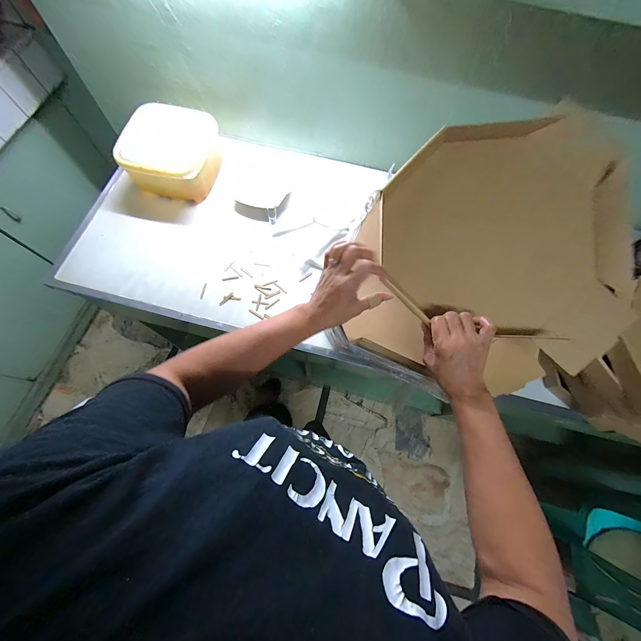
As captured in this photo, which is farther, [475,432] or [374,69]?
[374,69]

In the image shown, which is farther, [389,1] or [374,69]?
[374,69]

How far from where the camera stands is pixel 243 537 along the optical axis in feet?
0.573

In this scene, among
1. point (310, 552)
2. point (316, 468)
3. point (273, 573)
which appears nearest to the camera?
point (273, 573)

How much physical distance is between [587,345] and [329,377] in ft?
3.188

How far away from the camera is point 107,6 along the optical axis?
0.646m

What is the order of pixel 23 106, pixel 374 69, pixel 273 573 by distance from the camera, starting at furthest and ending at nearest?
pixel 23 106 → pixel 374 69 → pixel 273 573

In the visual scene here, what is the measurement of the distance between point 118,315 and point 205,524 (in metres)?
1.522

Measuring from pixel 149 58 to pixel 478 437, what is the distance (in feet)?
3.521

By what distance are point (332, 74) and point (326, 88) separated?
3.4 centimetres

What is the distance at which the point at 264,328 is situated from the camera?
0.398 m

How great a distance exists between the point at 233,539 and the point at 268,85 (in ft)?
2.905

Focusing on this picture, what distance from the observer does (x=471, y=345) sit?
15.20 inches

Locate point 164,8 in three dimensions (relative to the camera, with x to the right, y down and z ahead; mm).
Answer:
(-325, -649, 604)

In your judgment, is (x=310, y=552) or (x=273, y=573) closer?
(x=273, y=573)

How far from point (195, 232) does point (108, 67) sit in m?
0.491

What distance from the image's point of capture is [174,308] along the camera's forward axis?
670 millimetres

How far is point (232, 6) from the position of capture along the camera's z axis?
23.38 inches

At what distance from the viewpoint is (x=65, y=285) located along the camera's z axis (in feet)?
2.189

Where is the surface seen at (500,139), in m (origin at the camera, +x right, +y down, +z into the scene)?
(0.268, -0.271, 0.434)

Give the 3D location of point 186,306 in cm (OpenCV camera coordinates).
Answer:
(-31.3, -3.2, 67.8)

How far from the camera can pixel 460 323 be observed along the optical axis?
0.399 meters

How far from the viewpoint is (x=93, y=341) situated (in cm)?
134.3
